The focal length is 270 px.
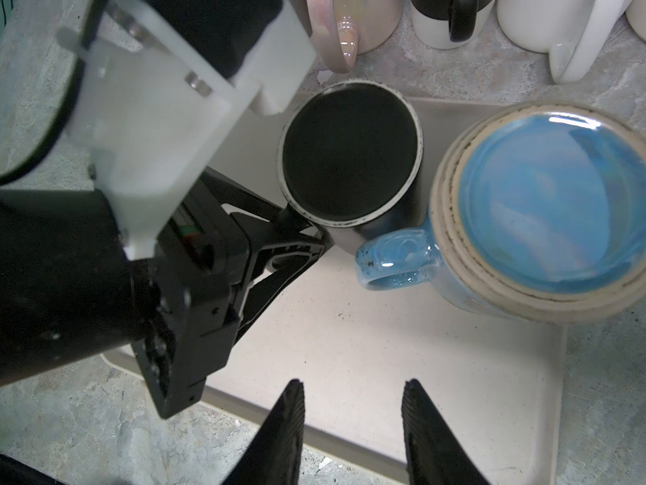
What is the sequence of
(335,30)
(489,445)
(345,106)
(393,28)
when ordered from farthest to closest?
(393,28)
(335,30)
(489,445)
(345,106)

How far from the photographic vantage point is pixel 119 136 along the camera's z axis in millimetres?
87

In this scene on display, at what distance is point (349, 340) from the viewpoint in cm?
21.7

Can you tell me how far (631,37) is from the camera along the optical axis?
19.8 centimetres

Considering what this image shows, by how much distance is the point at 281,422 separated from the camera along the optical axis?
0.07m

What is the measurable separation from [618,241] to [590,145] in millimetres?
34

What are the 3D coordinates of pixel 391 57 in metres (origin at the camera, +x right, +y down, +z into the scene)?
(0.068, -0.168, 0.260)

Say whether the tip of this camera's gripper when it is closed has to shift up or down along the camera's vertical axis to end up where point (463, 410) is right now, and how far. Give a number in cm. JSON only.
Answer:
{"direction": "down", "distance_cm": 6.1}

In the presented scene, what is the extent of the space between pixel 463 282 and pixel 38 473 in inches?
16.08

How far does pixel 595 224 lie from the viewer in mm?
88

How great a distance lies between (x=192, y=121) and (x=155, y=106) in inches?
0.42

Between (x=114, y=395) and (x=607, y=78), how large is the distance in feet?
1.64

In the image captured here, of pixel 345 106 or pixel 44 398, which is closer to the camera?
pixel 345 106

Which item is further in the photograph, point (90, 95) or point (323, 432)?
point (323, 432)

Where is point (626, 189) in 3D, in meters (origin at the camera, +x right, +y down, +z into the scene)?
(0.109, -0.018, 0.088)

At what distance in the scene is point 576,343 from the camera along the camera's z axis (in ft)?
0.57

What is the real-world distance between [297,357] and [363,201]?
0.14 meters

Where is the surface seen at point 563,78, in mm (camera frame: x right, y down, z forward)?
(186, -118, 192)

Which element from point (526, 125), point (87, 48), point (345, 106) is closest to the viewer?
point (87, 48)

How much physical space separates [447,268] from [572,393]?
0.508ft

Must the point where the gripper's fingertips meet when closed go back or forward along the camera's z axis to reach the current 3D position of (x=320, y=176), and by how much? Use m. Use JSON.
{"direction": "forward", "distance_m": 0.053}

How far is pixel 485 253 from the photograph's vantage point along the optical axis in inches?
3.85

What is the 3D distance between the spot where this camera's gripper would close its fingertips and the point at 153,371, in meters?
0.08

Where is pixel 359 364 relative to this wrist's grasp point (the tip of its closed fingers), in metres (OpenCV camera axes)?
(0.019, 0.039, 0.116)

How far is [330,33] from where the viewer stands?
0.20 metres

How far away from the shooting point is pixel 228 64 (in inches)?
3.05
